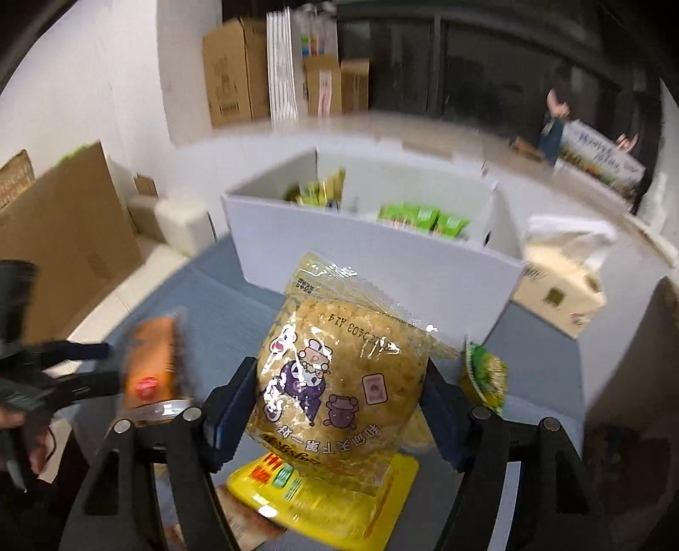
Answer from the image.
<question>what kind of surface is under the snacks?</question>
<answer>a blue-grey tabletop</answer>
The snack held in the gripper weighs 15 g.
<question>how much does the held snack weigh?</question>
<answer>The held snack weighs 15 g.</answer>
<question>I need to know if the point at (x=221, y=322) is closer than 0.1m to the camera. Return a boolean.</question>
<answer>False</answer>
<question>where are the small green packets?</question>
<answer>The small green packets are inside the open white box.</answer>
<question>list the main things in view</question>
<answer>packaged snacks, open white box, tissue pack, cardboard boxes, black grippers</answer>
